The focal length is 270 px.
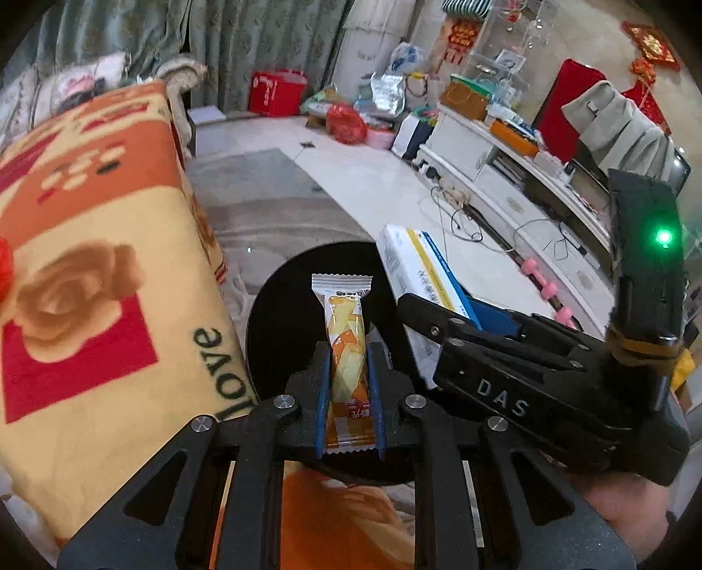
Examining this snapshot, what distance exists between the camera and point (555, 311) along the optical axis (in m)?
1.098

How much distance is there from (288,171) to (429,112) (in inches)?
41.79

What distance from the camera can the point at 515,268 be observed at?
3.983ft

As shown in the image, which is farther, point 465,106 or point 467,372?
point 465,106

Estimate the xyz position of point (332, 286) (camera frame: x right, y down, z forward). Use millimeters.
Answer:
(-7, 0, 139)

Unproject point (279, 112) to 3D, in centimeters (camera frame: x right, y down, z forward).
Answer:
(-49.6, -128.5, 164.9)

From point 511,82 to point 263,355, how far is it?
1.938m

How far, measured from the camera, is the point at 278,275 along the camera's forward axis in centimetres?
20.0

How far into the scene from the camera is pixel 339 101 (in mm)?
1584

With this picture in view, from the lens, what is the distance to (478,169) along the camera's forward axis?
4.236ft

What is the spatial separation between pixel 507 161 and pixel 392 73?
1.105 m

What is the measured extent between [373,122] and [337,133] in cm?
27.5

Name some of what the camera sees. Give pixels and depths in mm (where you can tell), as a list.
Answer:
- yellow-orange snack wrapper [347, 351]: 112 mm
- patterned blanket [88, 263]
- black bin [281, 316]: 191 mm

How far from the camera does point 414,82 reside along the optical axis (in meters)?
1.424

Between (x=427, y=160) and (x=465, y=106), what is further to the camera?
(x=427, y=160)

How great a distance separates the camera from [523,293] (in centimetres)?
109.8

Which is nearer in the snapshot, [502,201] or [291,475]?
[291,475]

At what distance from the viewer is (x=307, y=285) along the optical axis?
0.711 feet
